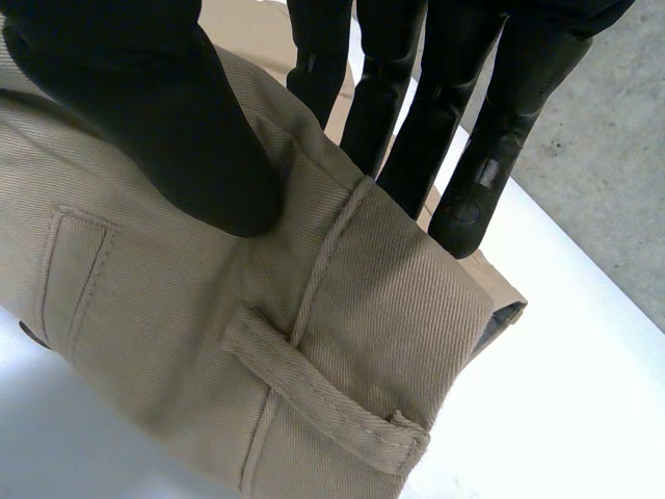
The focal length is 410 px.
Operator: If you measured from the camera, would the point at (537, 339) or the point at (594, 81) be closer? Reply in plain English.
Robot: Measured from the camera, the closer of the point at (537, 339) and the point at (594, 81) is the point at (537, 339).
Operator: How much distance separates the camera from the point at (562, 394) (mm)? Reply in plain English.
Robot: The scene depth at the point at (562, 394) is 421 mm.
Operator: What is the depth value of the point at (630, 292) (mm)? Reply in plain English.
Robot: From the lens, the point at (630, 292) is about 591 mm away.
Operator: The point at (538, 294) is less than 350 mm from camera, true?
Robot: no
